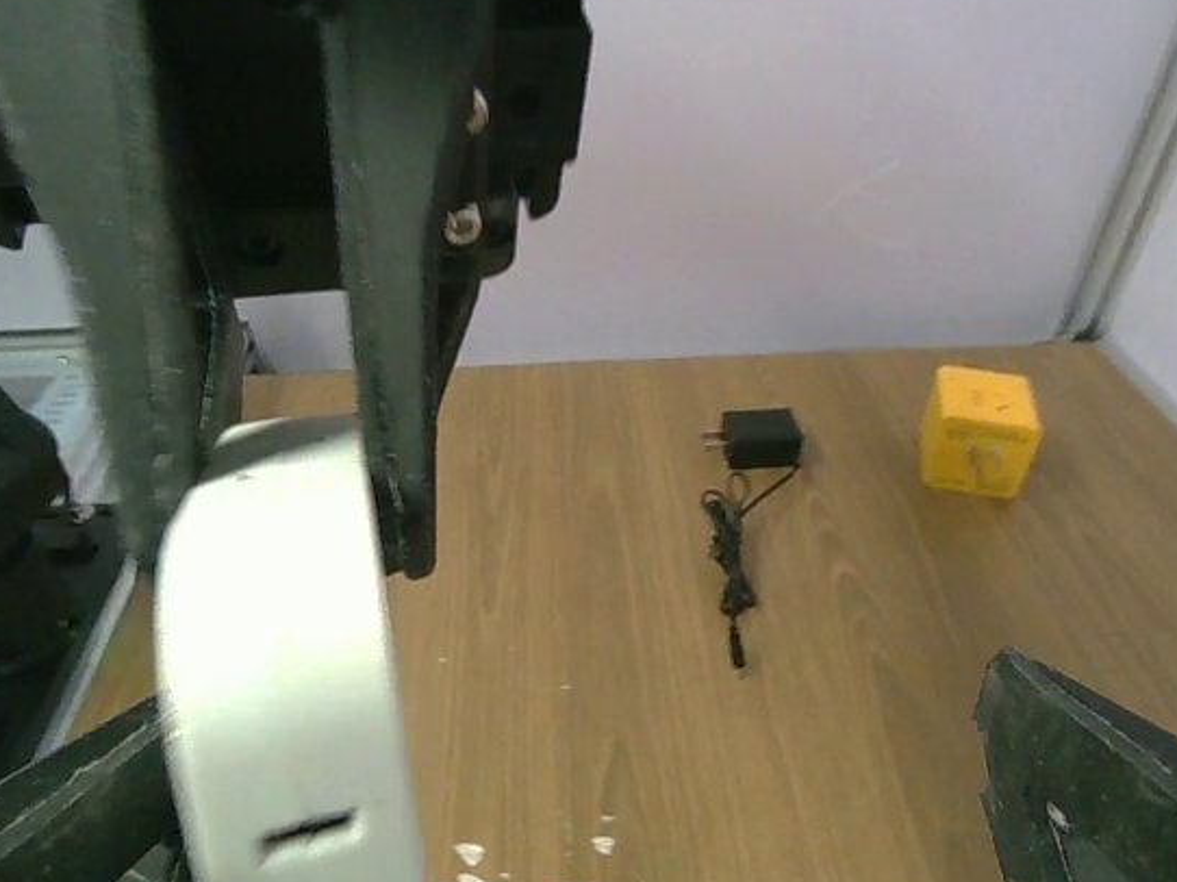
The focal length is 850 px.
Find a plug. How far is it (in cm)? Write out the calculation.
Position in the image: (758, 439)
Endpoints: (704, 443), (802, 436)
Size in pixels = √((802 - 704)² + (443 - 436)²) = 98 px
Physical size ≈ 7.0 cm
Distance = focal length · physical size / size in pixels = 850 · 7.0 / 98 = 60.7 cm
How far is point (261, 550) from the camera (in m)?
0.069
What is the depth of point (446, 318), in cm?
13.3
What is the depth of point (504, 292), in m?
0.697
